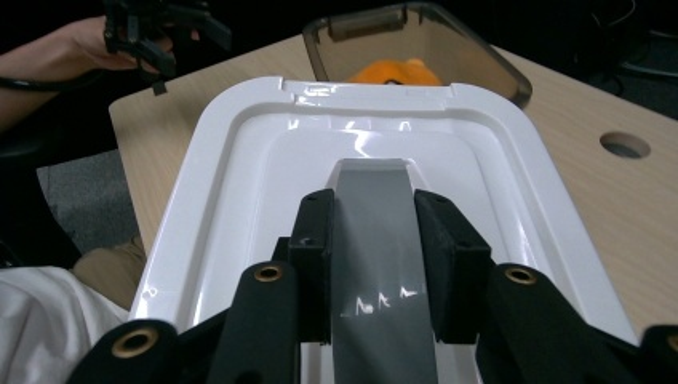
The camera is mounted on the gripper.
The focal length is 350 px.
Where along the depth axis is the spot at pixel (232,184), counting from the camera?
[A] 8 inches [B] 6 inches
=> [B] 6 inches
For the spot at pixel (327,208) and the spot at pixel (610,44), which is farther from the camera?
[A] the spot at pixel (610,44) [B] the spot at pixel (327,208)
=> [A] the spot at pixel (610,44)
Find the depth of the spot at pixel (306,272).
[A] 3 inches [B] 6 inches
=> [A] 3 inches
Depth estimate for the spot at pixel (103,189), please.
[A] 325 inches [B] 182 inches [C] 57 inches [D] 102 inches
=> [C] 57 inches
How far is the spot at pixel (659,277) from where the picture was taken?
[A] 25 inches [B] 54 inches [C] 12 inches
=> [C] 12 inches
Tell me the distance from the viewpoint to the spot at pixel (502,192).
[A] 6 inches [B] 21 inches [C] 11 inches
=> [A] 6 inches
I'd like to know the distance between the spot at pixel (232,184) and the spot at pixel (610,44).
[A] 84 inches [B] 41 inches [C] 20 inches
=> [A] 84 inches
